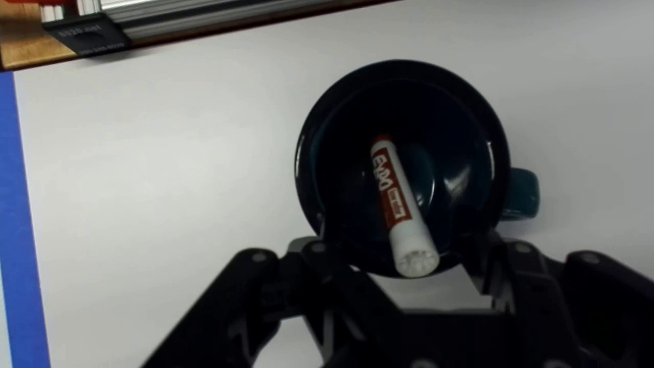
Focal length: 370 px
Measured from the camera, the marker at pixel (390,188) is 18 cm away.
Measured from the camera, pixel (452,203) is 19 cm away.
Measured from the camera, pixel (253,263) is 11 cm away.
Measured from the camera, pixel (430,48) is 27 cm away.
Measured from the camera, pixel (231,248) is 25 cm away.
